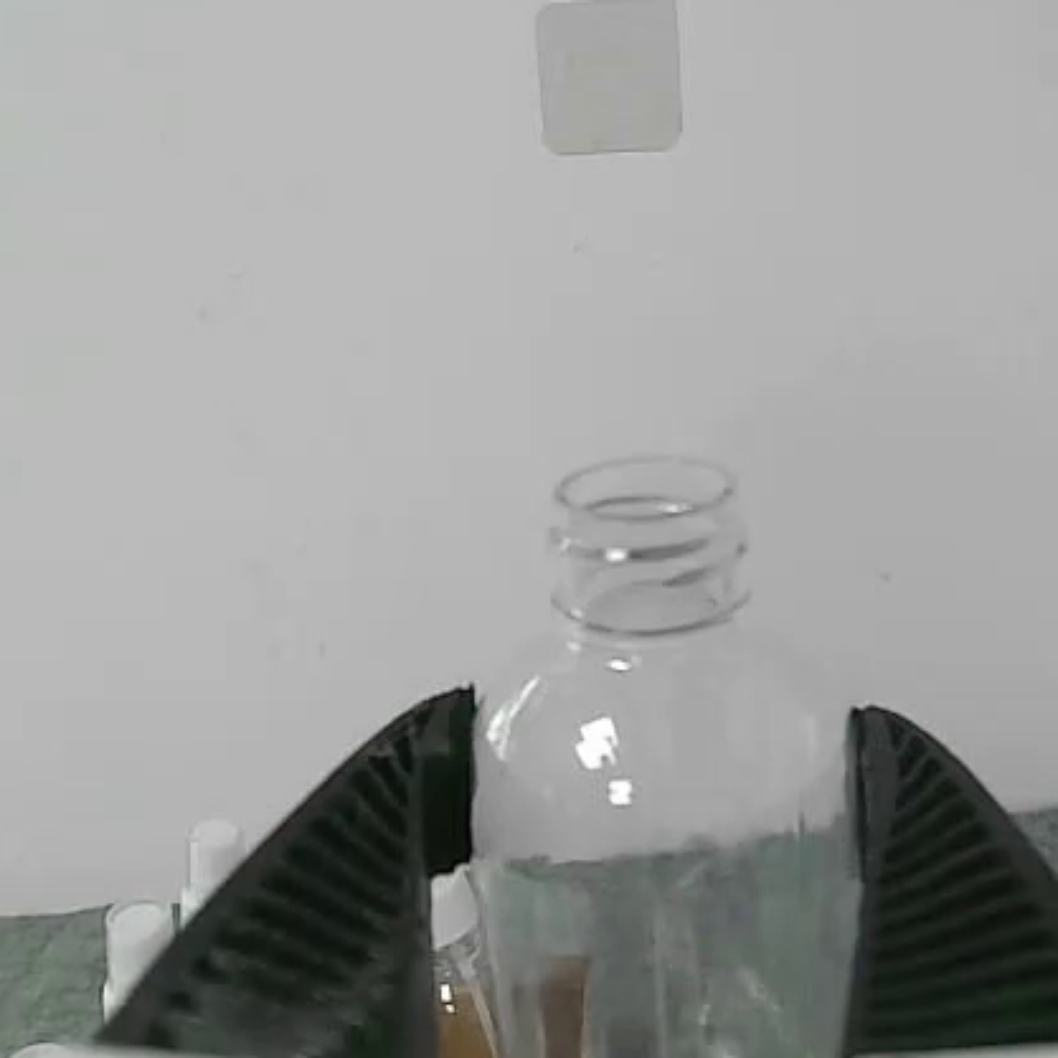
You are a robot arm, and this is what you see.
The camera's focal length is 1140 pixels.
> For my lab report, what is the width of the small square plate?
6.1 cm
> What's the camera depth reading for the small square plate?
49.9 cm
